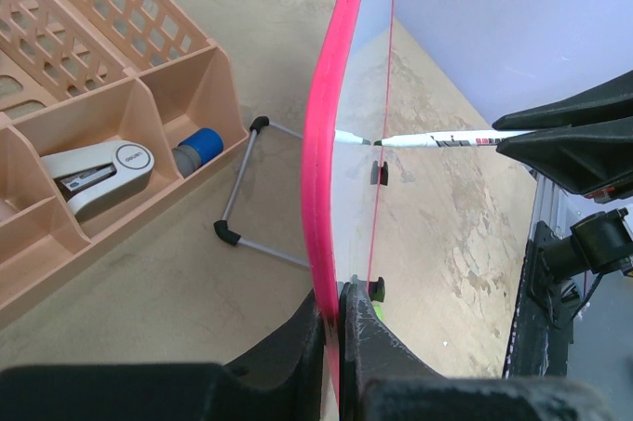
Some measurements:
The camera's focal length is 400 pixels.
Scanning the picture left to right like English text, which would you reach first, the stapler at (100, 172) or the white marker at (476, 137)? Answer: the stapler
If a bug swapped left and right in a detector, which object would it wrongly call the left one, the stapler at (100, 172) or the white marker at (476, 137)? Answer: the white marker
